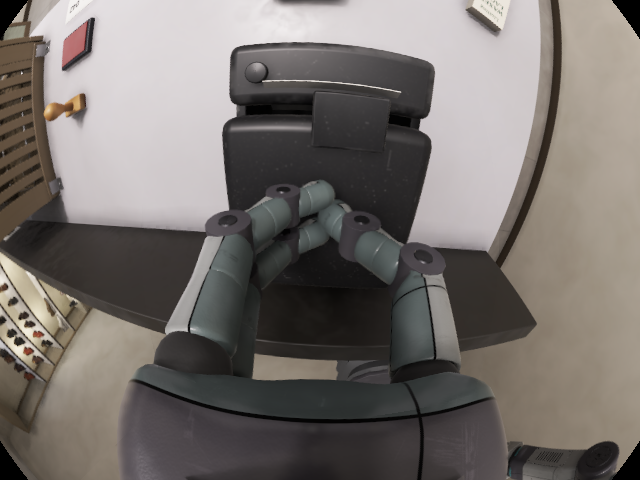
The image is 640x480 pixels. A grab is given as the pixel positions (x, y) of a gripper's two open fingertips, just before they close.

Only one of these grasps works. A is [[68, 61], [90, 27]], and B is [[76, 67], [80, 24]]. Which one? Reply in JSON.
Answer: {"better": "B", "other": "too_narrow"}

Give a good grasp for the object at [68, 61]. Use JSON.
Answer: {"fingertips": [[83, 61], [92, 15]]}

